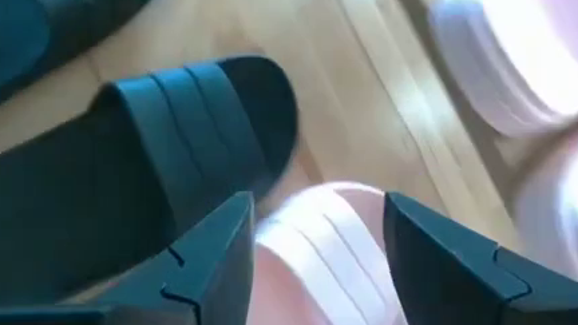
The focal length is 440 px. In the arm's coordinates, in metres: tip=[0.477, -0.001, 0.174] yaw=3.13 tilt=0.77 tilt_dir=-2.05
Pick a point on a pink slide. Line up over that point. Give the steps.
Pink slide: pixel (323, 278)
Going straight down, the gripper lands at: (191, 250)
Error right in the picture ≈ 0.067 m
Error up in the picture ≈ -0.015 m
Picture right, in the arm's axes = (cos(yaw), sin(yaw)) = (cos(3.13), sin(3.13)) = (-1.000, 0.012)
Picture up, in the arm's axes = (-sin(yaw), cos(yaw)) = (-0.012, -1.000)
Move = error right × picture right + error up × picture up = 0.067 × (-1.000, 0.012) + (-0.015) × (-0.012, -1.000) = (-0.067, 0.016) m
Goal = tip + move = (0.477, -0.001) + (-0.067, 0.016) = (0.410, 0.015) m
Length of the move = √((-0.067)² + 0.016²) = 0.069 m
Lined up before moving (within 0.02 m)? 0.069 ≥ 0.02, so no
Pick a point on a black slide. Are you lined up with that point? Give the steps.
Black slide: pixel (76, 198)
Going straight down, the gripper lands at: (191, 250)
Error right in the picture ≈ -0.065 m
Error up in the picture ≈ 0.024 m
Picture right, in the arm's axes = (cos(yaw), sin(yaw)) = (cos(3.13), sin(3.13)) = (-1.000, 0.012)
Picture up, in the arm's axes = (-sin(yaw), cos(yaw)) = (-0.012, -1.000)
Move = error right × picture right + error up × picture up = -0.065 × (-1.000, 0.012) + 0.024 × (-0.012, -1.000) = (0.065, -0.025) m
Goal = tip + move = (0.477, -0.001) + (0.065, -0.025) = (0.542, -0.026) m
Length of the move = √(0.065² + (-0.025)²) = 0.070 m
Lined up (within 0.02 m)? 0.070 ≥ 0.02, so no
